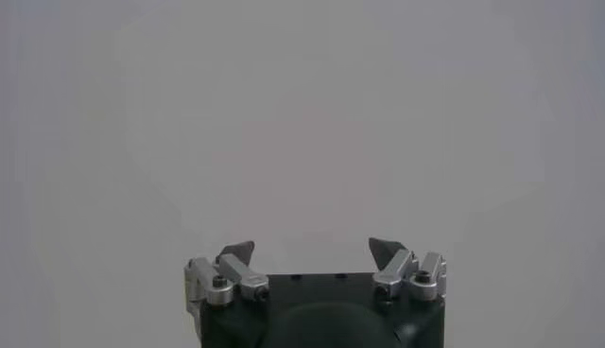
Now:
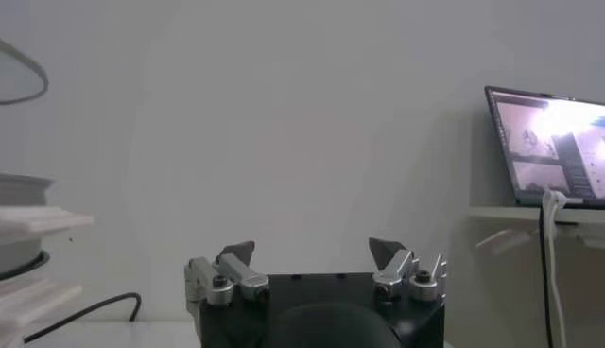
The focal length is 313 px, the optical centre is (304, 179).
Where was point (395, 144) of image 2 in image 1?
out of view
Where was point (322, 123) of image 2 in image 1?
[490, 302]
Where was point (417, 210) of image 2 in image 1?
out of view
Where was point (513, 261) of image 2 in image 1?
out of view
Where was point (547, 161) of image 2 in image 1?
out of view
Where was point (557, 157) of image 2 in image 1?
out of view
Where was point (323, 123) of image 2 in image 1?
[492, 302]
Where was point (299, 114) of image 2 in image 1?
[452, 288]
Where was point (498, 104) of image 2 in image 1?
out of view
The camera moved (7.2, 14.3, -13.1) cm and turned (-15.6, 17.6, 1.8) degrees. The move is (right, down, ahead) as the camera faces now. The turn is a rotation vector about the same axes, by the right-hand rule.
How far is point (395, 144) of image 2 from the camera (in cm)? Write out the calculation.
Match in image 1: out of view, so can't triangulate
Depth ≈ 64.7 cm
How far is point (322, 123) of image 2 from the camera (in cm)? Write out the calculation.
Match in image 1: (490, 302)
Lens distortion: small
Without the rotation = (490, 302) rotated by (15.6, -17.6, -1.8) degrees = (372, 199)
Shift in y = 199 − 123 = 76 px
Pixels from centre = 199 − 179 = 20 px
Depth = (focal length × move down − pixels from centre × move ahead) / shift = (313 × 14.3 − 20 × (-13.1)) / 76 = (4475.9 − (-262)) / 76 = 4737.9 / 76 = 62.3 cm
